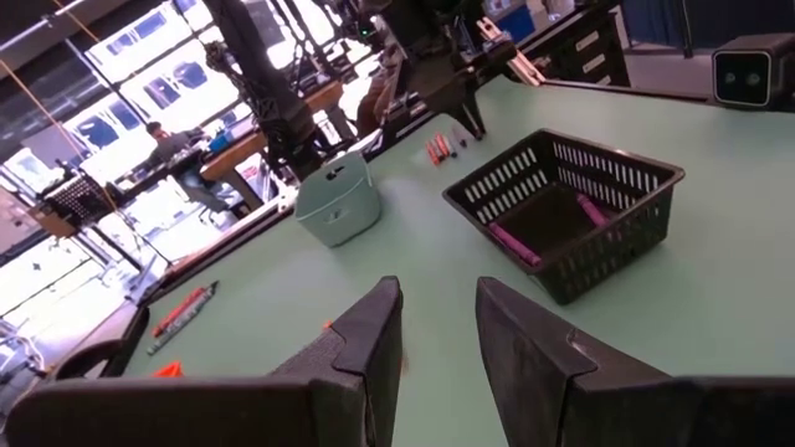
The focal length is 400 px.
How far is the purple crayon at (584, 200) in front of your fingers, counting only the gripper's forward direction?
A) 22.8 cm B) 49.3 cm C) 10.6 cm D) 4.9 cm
A

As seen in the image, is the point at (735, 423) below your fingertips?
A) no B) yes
B

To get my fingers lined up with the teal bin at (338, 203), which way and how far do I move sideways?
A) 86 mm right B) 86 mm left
B

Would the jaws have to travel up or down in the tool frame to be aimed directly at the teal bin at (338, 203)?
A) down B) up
A

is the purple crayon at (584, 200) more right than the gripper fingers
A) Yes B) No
A

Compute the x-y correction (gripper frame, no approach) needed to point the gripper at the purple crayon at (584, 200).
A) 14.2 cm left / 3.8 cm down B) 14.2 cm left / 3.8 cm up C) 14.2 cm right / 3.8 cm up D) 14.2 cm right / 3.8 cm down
D

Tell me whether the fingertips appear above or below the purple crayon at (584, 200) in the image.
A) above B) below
B

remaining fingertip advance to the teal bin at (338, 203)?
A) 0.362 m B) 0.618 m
A

